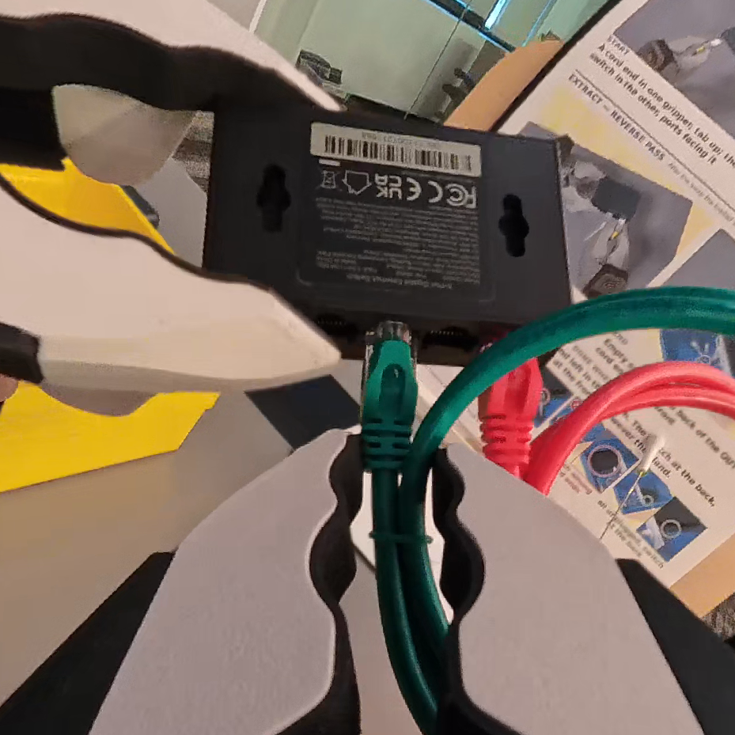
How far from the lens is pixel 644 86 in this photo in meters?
0.41

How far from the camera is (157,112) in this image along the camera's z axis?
17.1 centimetres

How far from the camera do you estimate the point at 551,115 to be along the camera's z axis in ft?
1.40

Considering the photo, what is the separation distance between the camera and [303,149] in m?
0.15

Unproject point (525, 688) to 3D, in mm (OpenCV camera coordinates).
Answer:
(19, 38, 68)

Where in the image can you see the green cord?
[717, 312]

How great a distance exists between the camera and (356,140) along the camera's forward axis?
157 millimetres

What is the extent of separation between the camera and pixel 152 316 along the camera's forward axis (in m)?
0.12

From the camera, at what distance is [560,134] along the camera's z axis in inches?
16.67

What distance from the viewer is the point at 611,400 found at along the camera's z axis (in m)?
0.15

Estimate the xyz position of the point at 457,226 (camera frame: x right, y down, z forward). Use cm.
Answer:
(2.1, -3.0, 15.2)
